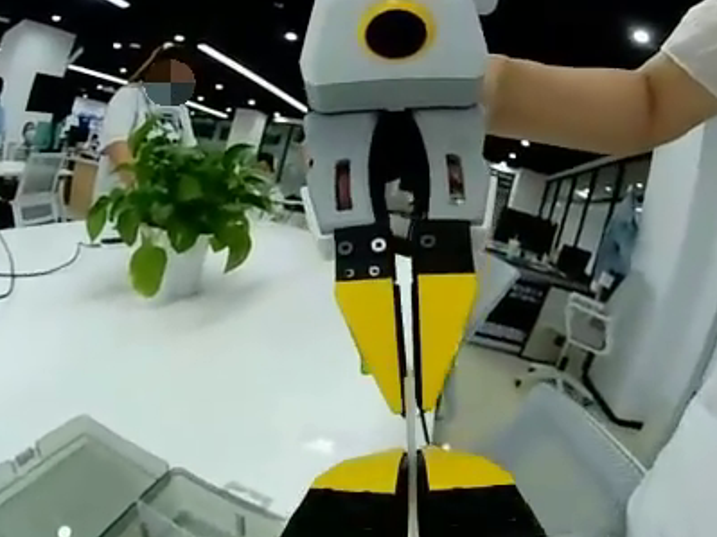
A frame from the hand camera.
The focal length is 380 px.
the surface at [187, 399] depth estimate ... 15.3 in
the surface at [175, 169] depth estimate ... 23.7 in
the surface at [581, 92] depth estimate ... 9.5 in
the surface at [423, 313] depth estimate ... 4.9 in
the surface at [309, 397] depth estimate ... 18.3 in
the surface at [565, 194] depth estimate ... 195.4 in
